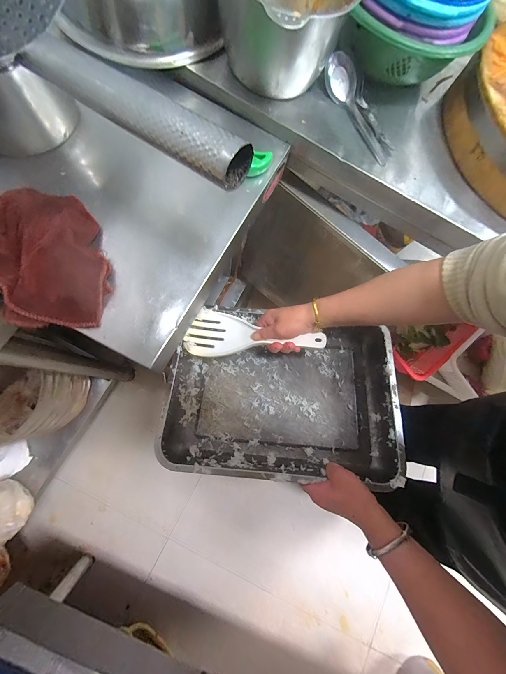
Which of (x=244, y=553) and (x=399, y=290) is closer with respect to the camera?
(x=399, y=290)

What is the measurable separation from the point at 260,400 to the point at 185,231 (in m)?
0.312

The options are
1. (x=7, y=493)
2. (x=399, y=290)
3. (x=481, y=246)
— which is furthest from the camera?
(x=7, y=493)

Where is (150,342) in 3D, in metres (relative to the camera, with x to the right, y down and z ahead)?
(-0.116, 0.006, 0.297)

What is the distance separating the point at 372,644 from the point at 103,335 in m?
1.367

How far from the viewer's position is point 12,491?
26.18 inches

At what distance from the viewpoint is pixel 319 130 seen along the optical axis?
15.29 inches

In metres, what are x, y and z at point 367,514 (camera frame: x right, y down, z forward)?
(0.151, 0.233, 0.343)

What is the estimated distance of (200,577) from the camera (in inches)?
34.59

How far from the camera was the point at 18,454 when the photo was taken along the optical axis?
2.393 ft

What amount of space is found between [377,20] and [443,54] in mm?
99

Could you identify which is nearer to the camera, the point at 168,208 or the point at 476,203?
the point at 168,208

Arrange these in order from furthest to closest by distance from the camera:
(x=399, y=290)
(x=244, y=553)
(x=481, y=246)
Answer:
(x=244, y=553), (x=399, y=290), (x=481, y=246)

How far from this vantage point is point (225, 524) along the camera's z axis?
0.933 m

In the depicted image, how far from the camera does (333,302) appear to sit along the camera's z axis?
395 millimetres

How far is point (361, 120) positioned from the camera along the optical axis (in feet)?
1.310

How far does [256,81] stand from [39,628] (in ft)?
3.108

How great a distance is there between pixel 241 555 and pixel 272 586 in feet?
0.478

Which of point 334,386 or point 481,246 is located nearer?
point 481,246

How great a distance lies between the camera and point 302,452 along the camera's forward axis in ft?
1.472

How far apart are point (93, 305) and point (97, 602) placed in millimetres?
1028

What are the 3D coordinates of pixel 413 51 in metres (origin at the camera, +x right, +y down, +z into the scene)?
(0.214, -0.382, 0.350)

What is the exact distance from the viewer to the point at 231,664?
0.868 m
